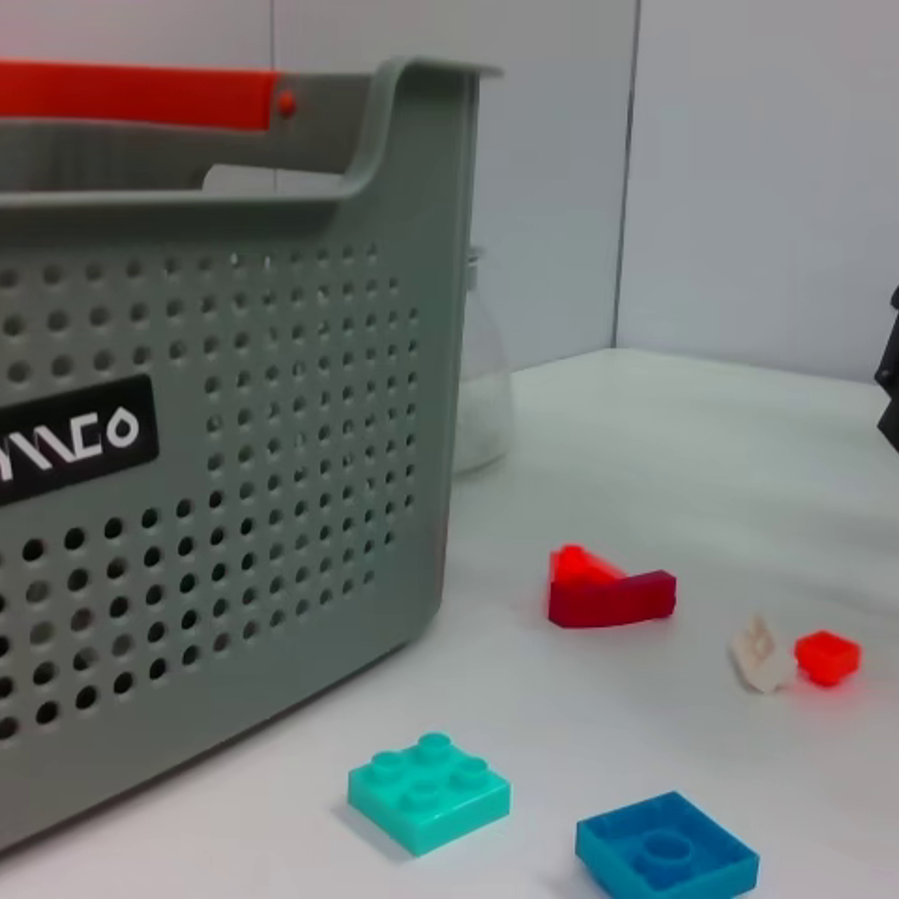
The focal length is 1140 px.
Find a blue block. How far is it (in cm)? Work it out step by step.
Pixel: (656, 847)
Edges: (577, 845), (744, 845)
Size in the image = 744 - 577 = 167 px
Real size ≈ 4.0 cm
Distance from the camera = focal length · real size / size in the image = 1140 · 4.0 / 167 = 27.3 cm
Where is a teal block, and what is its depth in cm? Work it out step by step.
Pixel: (427, 795)
Edges: (371, 818), (486, 763)
Size in the image = √((486 - 371)² + (818 - 763)²) = 127 px
Real size ≈ 3.3 cm
Distance from the camera = focal length · real size / size in the image = 1140 · 3.3 / 127 = 29.6 cm
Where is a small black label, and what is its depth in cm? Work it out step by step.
Pixel: (12, 454)
Edges: (25, 403), (46, 491)
Size in the image = √((46 - 25)² + (491 - 403)²) = 90 px
Real size ≈ 2.1 cm
Distance from the camera = focal length · real size / size in the image = 1140 · 2.1 / 90 = 26.6 cm
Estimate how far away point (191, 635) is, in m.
0.301
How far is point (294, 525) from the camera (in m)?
0.325
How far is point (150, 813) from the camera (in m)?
0.302
